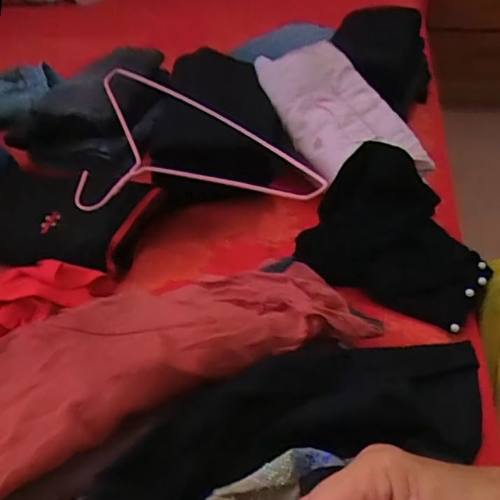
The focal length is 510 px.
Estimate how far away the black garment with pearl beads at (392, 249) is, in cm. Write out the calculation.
Endpoints: (324, 195), (483, 296)
Physical size: about 21.5 cm
Size in the image = sqrt((483 - 324)^2 + (296 - 195)^2) = 188 px
Distance = focal length * physical size / size in the image = 510 * 21.5 / 188 = 58.3 cm
